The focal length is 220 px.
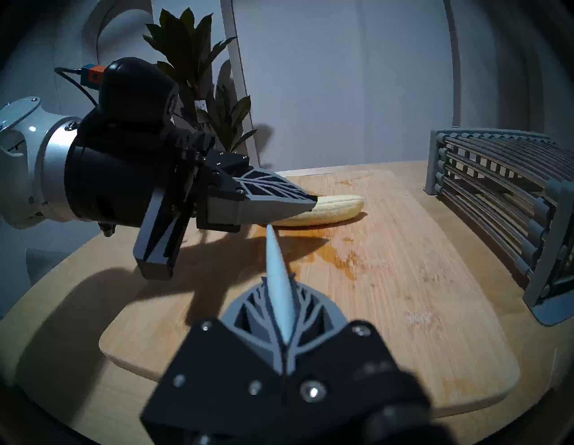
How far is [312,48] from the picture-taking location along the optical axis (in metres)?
1.259

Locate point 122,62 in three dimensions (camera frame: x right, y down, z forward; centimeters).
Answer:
(-8.2, -8.1, 8.9)

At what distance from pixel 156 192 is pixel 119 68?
6.7 centimetres

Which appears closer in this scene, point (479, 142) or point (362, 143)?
point (479, 142)

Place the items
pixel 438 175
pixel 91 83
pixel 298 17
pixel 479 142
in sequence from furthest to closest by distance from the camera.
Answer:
1. pixel 298 17
2. pixel 438 175
3. pixel 479 142
4. pixel 91 83

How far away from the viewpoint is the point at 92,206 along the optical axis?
123 millimetres

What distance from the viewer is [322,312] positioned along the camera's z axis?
0.085 metres

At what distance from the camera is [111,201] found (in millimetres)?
124

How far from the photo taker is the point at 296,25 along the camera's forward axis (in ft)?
3.948

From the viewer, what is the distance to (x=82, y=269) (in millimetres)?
247

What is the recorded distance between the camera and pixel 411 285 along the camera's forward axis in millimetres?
137

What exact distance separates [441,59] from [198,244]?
1569mm

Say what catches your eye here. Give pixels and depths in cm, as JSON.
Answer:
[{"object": "peeled banana", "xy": [335, 208], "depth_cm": 21.3}, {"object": "pale blue-grey knife", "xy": [274, 267], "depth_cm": 11.7}]

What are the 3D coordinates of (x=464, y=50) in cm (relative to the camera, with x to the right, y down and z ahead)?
(118.4, -113.1, 106.5)

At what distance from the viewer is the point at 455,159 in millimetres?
224

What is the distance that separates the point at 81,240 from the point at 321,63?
2.501m

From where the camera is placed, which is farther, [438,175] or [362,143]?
[362,143]

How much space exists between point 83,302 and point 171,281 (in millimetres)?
116
